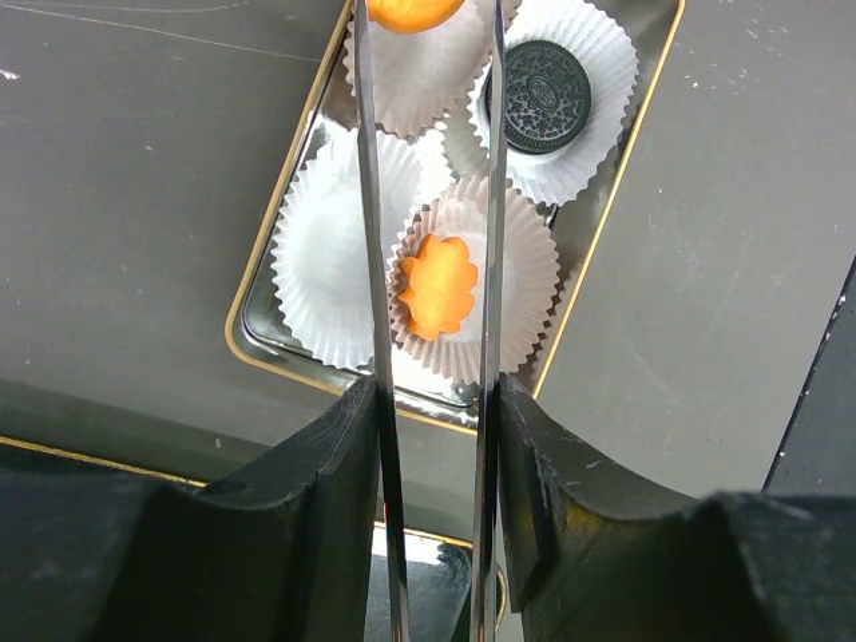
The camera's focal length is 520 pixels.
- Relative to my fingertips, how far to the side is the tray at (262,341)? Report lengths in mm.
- 74 mm to the left
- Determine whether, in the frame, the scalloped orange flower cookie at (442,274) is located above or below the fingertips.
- above
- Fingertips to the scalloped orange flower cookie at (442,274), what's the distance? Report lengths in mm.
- 74 mm
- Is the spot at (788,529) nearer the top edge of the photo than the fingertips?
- no
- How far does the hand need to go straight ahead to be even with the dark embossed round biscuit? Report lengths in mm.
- 135 mm
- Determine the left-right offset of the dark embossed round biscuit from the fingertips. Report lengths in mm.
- 46 mm to the right
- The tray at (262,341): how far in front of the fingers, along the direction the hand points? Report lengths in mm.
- 53 mm
